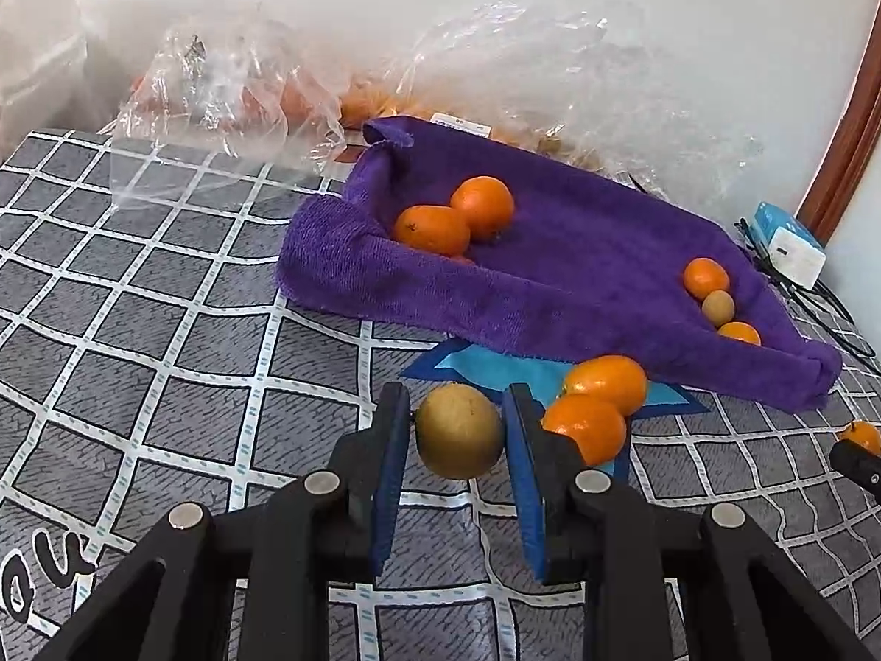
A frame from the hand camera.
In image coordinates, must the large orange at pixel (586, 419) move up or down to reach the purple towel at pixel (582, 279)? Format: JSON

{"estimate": "up"}

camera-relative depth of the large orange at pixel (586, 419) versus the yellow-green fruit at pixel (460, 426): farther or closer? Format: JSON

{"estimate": "farther"}

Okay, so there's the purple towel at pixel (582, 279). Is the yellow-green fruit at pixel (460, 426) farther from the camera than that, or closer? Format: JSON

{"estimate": "closer"}

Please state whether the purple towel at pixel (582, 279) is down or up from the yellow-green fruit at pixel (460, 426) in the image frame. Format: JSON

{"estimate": "up"}

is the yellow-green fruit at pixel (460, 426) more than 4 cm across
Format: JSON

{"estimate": false}

